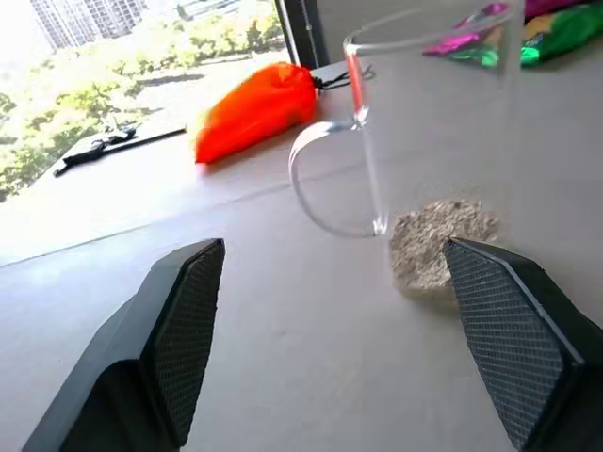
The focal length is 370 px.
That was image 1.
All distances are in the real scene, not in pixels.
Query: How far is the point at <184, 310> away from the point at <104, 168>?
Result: Around 51.7 centimetres
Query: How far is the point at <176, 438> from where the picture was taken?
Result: Around 6.7 centimetres
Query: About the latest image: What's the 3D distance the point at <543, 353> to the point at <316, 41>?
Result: Around 89.3 centimetres
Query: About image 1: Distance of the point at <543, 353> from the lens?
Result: Around 6.3 centimetres
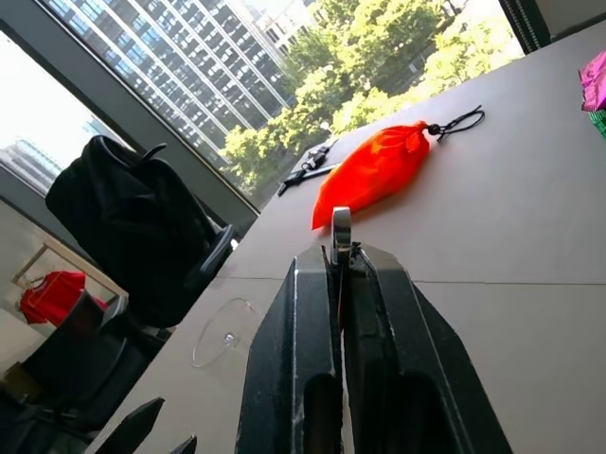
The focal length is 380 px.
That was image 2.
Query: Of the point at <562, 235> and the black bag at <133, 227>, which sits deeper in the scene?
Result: The black bag at <133, 227>
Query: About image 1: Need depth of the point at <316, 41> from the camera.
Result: Around 83.7 centimetres
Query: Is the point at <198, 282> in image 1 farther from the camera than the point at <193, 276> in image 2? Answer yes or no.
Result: No
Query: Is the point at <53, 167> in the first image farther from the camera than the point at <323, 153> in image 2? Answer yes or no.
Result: No
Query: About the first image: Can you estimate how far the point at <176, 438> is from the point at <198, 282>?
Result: Around 3.0 centimetres
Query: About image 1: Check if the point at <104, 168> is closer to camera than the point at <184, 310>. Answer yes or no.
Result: No
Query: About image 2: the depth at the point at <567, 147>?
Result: Around 34.5 centimetres
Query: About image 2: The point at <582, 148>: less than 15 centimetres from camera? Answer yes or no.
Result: No
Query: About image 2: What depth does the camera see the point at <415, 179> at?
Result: Around 49.3 centimetres
